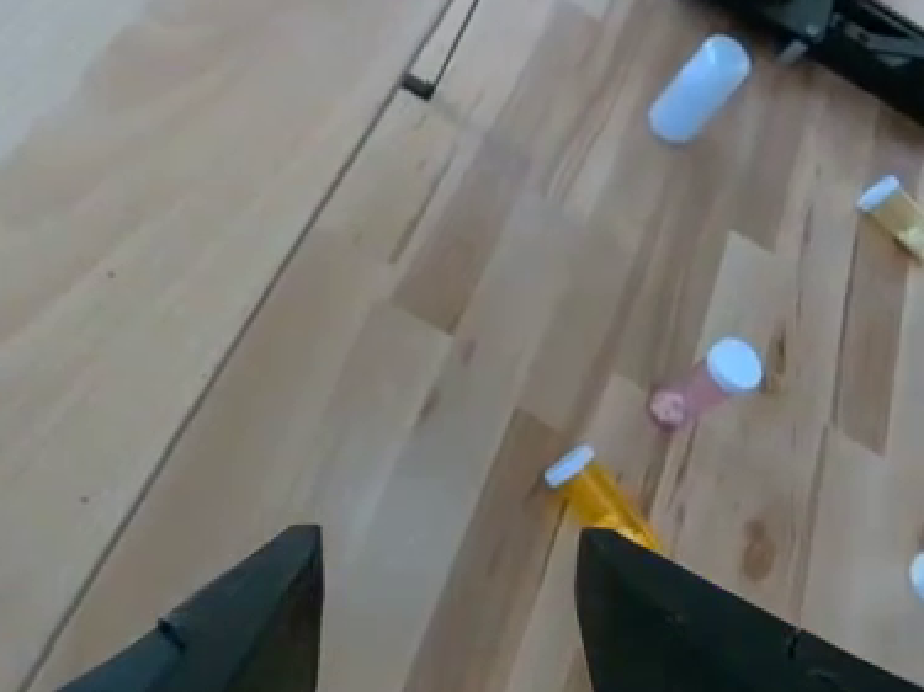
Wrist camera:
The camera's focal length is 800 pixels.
Operator: Scanning this photo from bottom to top, which of the pink bottle at pixel column 728, row 373 or the small orange-yellow bottle at pixel column 602, row 508 do you reach last?
Robot: the pink bottle
Operator: Pushing the small orange-yellow bottle at pixel column 602, row 508 from its right side in the image, would it travel toward the middle or the edge of the photo?
Robot: the middle
Operator: If the small orange-yellow bottle at pixel column 602, row 508 had to be moved to sit on the centre marker, should it go left or right?
Robot: left
